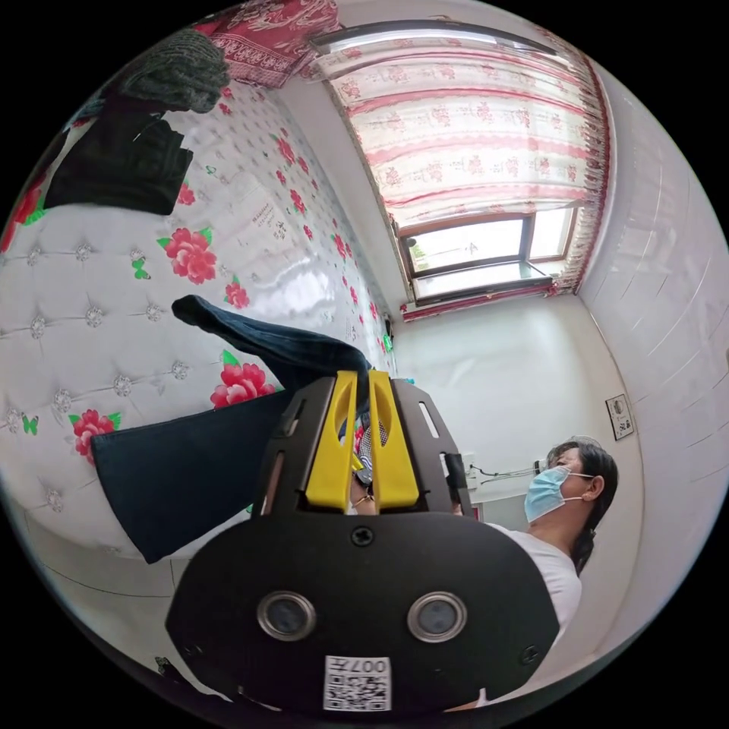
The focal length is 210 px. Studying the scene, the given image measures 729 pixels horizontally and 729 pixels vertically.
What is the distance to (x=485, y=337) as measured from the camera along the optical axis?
2370 millimetres

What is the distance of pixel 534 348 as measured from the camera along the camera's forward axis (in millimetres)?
2082

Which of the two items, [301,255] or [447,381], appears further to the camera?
[447,381]

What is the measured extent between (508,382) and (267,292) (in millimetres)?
2410

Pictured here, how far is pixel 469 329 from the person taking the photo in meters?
2.49

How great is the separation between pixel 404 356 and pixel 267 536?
2.67 meters

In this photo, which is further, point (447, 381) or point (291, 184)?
point (447, 381)

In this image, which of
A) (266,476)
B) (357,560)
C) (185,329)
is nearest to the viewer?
(357,560)

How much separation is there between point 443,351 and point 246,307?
7.645ft

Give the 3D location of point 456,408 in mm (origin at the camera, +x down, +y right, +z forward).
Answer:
(410, 949, 2179)

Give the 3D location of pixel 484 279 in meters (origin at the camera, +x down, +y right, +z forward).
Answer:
(-1.165, 1.491, 2.354)

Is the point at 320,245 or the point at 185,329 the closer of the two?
the point at 185,329

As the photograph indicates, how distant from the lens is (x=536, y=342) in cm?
210.4

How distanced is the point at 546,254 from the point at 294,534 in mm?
3588

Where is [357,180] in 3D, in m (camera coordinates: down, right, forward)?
(-1.539, -0.091, 1.327)

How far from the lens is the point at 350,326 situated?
1.39 metres

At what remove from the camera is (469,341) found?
7.984 ft

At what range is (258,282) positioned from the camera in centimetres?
59.8

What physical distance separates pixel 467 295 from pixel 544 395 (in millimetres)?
1396

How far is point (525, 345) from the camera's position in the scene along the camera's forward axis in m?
2.15

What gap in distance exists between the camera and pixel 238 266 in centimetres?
51.6

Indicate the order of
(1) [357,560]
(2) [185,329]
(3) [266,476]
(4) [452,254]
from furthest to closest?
(4) [452,254] > (2) [185,329] > (3) [266,476] > (1) [357,560]

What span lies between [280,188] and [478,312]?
2572 mm
